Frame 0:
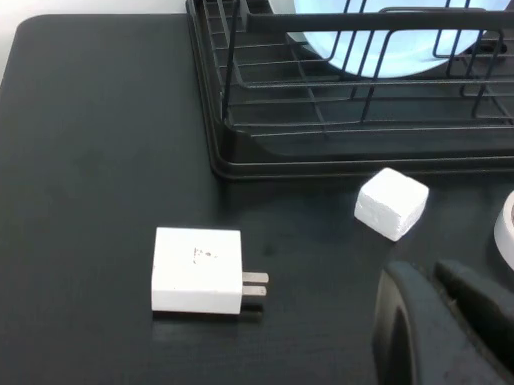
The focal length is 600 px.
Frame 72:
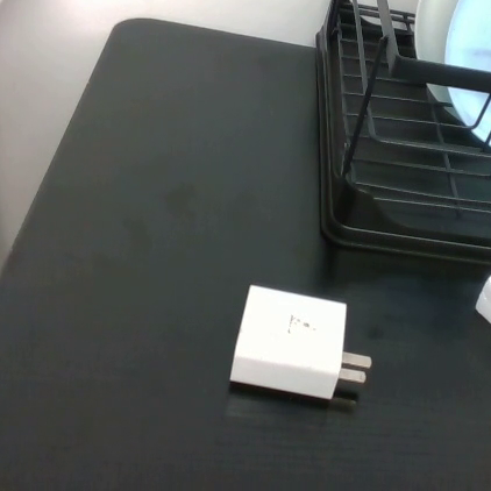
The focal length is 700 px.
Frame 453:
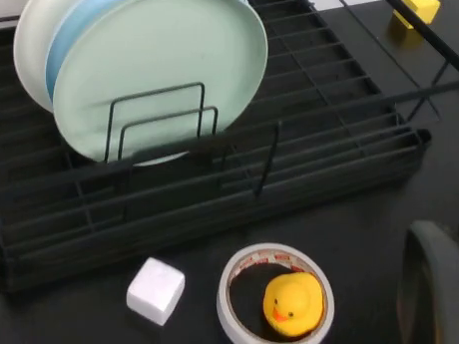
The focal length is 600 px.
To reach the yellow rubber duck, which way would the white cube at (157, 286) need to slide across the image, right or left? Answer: right
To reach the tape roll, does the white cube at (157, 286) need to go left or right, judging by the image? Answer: right
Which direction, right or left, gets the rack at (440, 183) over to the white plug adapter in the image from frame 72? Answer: left
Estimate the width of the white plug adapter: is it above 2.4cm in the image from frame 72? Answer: yep
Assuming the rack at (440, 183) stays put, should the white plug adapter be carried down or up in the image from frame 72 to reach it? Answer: up
